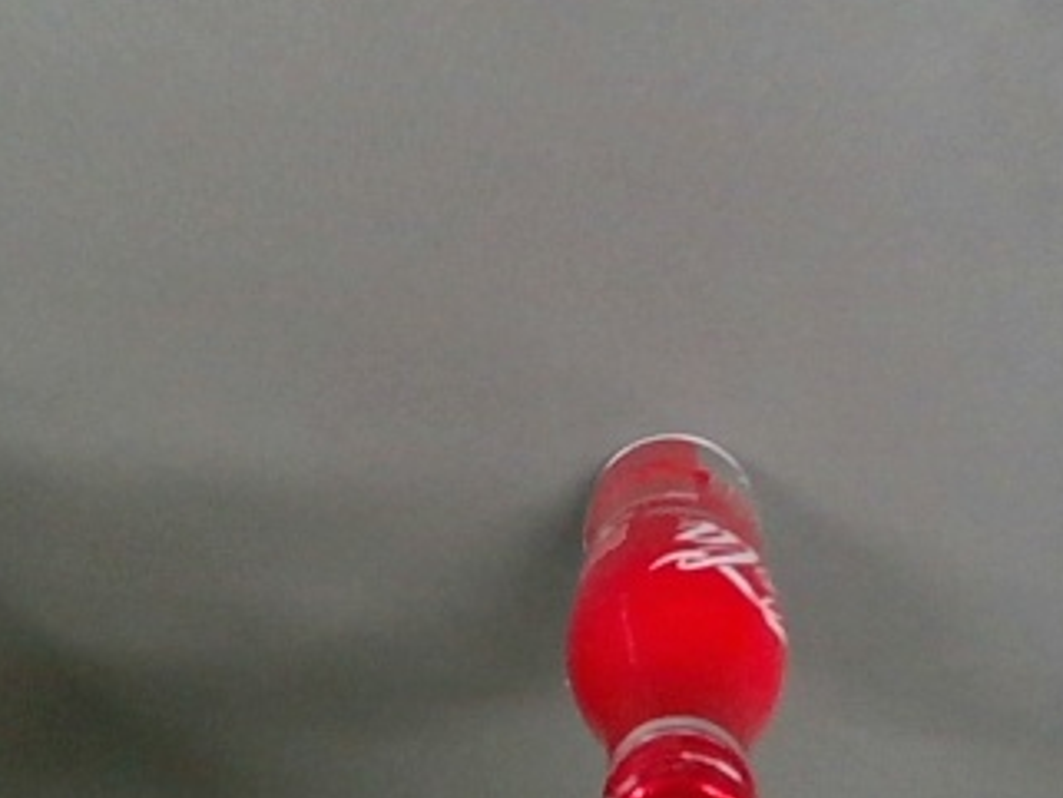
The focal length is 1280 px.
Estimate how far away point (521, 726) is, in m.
0.413
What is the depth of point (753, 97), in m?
0.368
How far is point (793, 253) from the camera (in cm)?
37.8
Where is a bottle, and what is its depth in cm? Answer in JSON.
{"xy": [680, 634], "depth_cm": 27.0}
